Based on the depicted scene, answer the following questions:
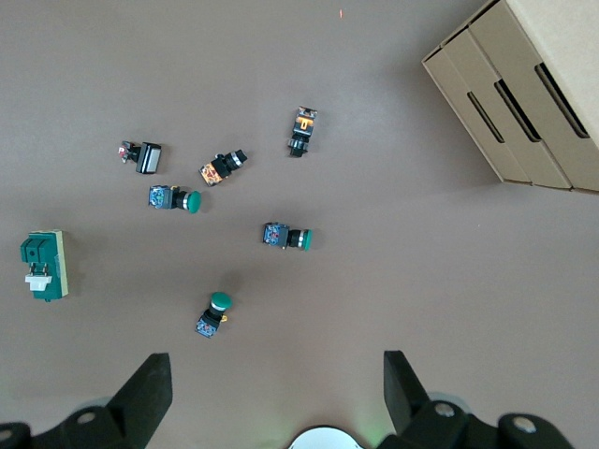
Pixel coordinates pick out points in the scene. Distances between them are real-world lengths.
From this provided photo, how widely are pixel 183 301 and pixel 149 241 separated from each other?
0.125m

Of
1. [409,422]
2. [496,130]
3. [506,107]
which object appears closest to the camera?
[409,422]

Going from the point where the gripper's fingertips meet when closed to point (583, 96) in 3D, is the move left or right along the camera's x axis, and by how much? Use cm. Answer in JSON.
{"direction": "right", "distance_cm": 27.7}

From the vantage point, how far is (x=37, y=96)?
59.5 centimetres

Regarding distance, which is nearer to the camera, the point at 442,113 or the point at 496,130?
the point at 496,130

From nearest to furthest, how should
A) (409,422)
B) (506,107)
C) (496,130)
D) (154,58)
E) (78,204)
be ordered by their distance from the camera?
(409,422) → (506,107) → (496,130) → (154,58) → (78,204)

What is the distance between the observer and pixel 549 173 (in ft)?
1.485

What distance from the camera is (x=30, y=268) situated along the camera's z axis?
65.3cm

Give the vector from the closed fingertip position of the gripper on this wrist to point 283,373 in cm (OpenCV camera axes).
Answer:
(-2.5, 22.0, 52.0)

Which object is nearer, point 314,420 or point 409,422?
point 409,422

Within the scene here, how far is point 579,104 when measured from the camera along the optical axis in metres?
0.341

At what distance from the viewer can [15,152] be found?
614mm

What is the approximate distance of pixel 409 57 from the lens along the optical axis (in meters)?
0.570

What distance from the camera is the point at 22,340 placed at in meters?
0.683

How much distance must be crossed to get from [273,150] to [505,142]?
1.138ft

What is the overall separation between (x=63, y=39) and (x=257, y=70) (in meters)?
0.318

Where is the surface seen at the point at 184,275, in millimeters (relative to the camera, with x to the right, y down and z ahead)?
(-210, 89, 650)

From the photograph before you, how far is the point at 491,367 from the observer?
67.1 cm

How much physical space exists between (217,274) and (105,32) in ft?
1.432

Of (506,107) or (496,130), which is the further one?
(496,130)

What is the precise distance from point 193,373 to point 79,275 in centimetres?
27.8

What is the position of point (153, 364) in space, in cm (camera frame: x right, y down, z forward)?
(-5.6, 5.3, 13.7)

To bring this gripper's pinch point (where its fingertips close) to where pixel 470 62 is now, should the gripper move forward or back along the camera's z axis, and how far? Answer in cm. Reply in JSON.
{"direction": "forward", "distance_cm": 28.2}

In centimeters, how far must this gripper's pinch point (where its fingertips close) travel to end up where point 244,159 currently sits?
46.4

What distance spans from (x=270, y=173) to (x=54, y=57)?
1.298 feet

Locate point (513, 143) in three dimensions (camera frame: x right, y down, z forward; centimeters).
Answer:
(28.5, -11.1, 48.4)

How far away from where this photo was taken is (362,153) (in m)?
0.602
